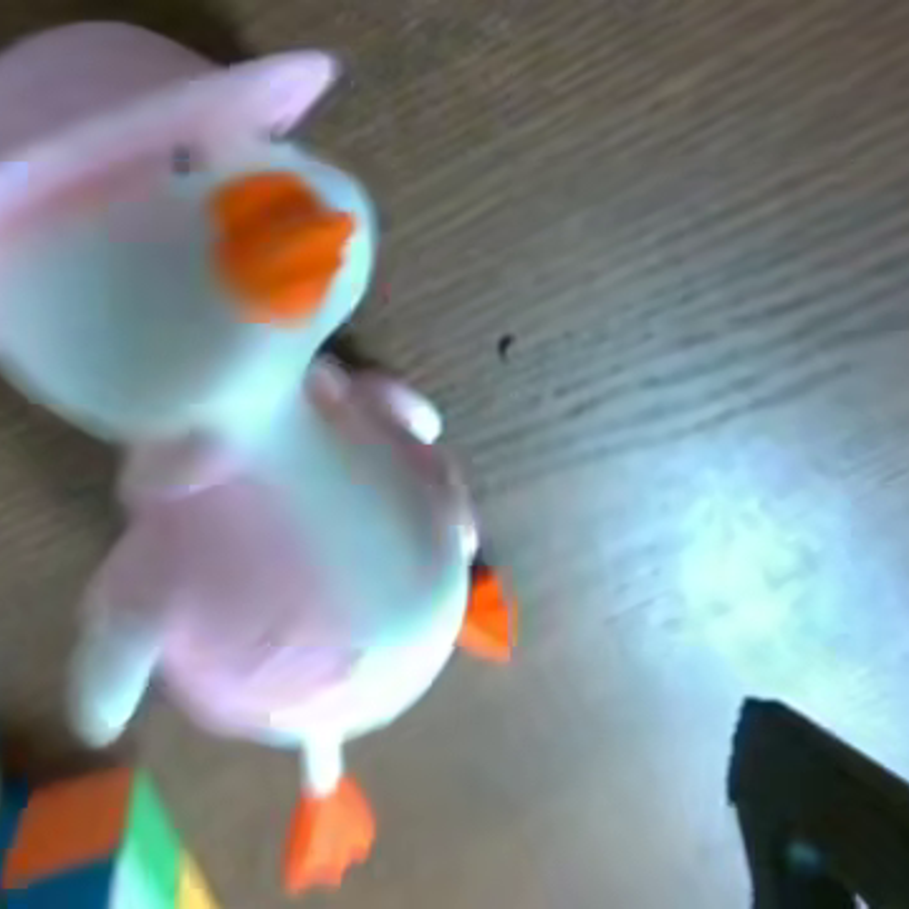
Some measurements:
the duck at (251, 481) from gripper fingertips = 3.4 cm
